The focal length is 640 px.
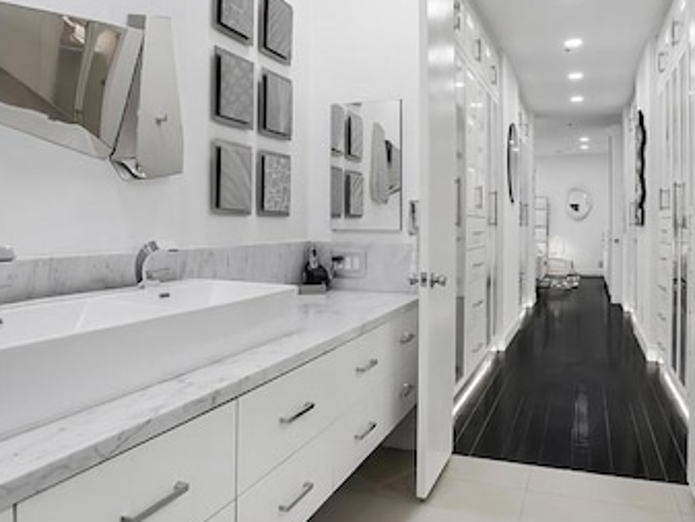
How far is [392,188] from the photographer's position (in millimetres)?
3127

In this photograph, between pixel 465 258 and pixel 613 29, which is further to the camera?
pixel 613 29

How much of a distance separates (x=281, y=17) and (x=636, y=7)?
2.86 m

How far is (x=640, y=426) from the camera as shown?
3.64 metres

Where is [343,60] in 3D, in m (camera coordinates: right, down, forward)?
(-0.02, -1.03, 3.18)

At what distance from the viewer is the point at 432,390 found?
8.52ft

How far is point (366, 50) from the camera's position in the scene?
313 cm

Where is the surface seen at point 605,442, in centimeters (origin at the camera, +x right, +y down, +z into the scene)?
(132, 92, 338)

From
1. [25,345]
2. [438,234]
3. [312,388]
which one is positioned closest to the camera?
[25,345]

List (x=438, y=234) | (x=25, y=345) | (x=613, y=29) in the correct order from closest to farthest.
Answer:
(x=25, y=345)
(x=438, y=234)
(x=613, y=29)

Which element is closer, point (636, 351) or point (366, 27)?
point (366, 27)

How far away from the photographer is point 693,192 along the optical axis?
8.26ft

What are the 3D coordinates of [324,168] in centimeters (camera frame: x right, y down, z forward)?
(-12, -48, 323)

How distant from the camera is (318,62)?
10.6 ft

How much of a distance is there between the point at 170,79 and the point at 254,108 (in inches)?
25.1

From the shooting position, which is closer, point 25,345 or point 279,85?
point 25,345

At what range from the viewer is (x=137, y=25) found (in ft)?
6.76

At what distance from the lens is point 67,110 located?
1.78 m

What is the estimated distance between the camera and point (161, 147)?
2146 millimetres

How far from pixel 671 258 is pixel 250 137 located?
3.01m

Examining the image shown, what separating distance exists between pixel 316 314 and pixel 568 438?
1.80 m

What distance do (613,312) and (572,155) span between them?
18.9ft

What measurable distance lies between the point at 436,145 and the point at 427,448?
1205mm
